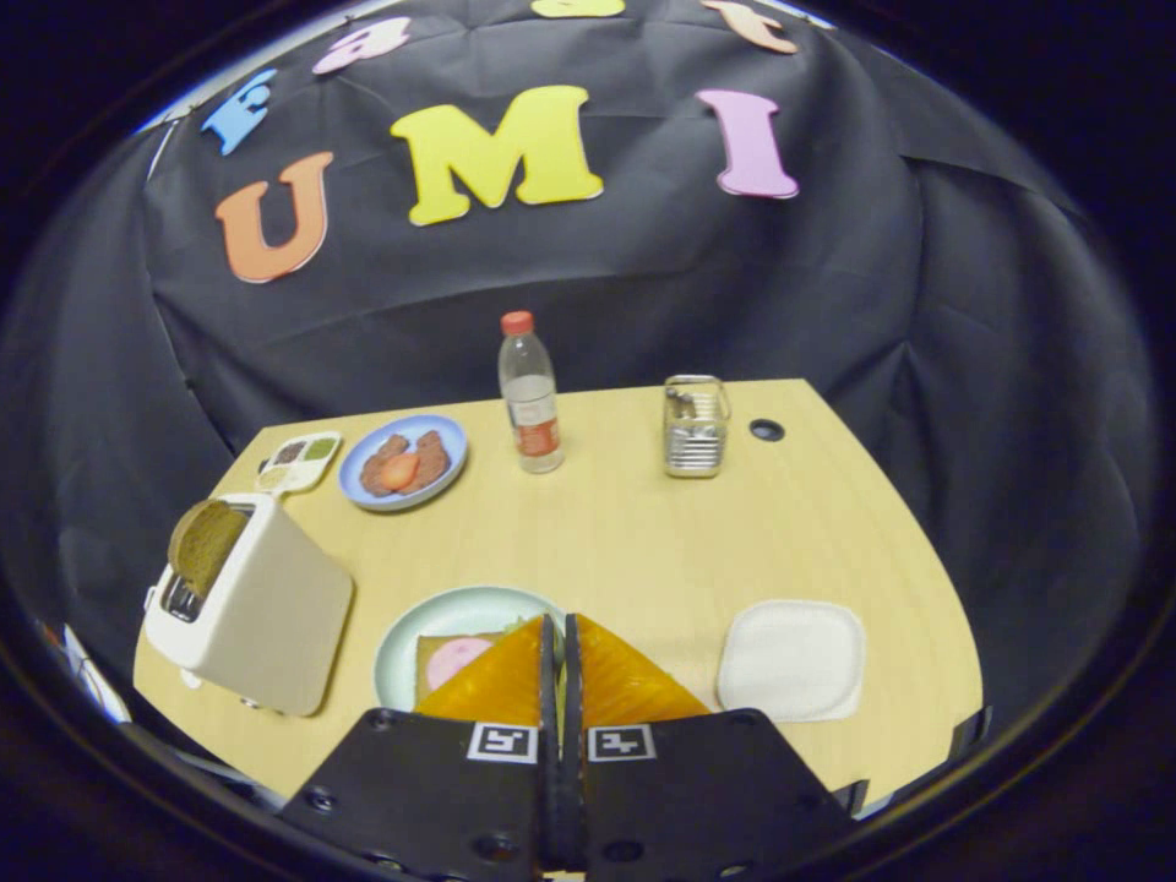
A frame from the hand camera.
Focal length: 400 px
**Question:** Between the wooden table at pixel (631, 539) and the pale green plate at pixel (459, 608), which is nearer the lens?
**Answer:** the pale green plate

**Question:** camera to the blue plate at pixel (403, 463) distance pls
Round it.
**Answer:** 20 inches

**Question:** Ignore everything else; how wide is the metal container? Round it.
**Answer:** 3 inches

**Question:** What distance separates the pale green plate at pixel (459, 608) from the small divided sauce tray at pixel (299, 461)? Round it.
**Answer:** 18 inches

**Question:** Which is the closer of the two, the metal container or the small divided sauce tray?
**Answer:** the metal container

